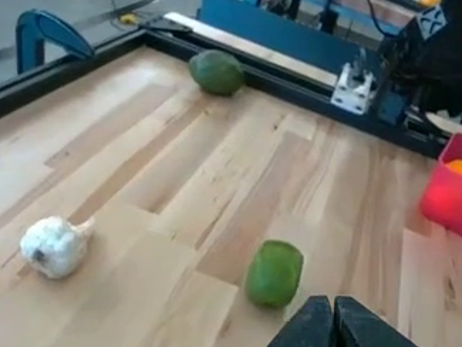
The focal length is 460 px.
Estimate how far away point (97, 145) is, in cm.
44.6
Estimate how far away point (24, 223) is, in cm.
34.5
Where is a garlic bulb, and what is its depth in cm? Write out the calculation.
Pixel: (54, 241)
Opposite edges: (53, 278), (58, 217)
Span in the image = √((58 - 53)² + (278 - 217)²) = 61 px
Physical span ≈ 4.1 cm
Depth = focal length · physical span / span in the image = 460 · 4.1 / 61 = 30.9 cm
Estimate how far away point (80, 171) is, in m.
0.409
